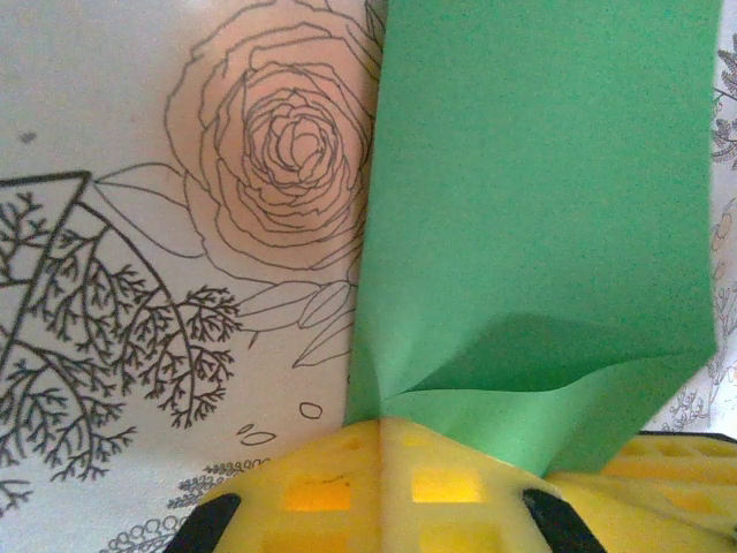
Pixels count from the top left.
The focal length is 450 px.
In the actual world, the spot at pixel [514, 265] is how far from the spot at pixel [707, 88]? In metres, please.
0.078 m

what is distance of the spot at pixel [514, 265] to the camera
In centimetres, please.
9.8 cm

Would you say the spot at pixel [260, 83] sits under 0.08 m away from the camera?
yep

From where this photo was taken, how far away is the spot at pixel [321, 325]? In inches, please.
3.1 in

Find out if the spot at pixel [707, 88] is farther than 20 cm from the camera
nope

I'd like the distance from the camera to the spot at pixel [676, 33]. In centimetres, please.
10.4 cm

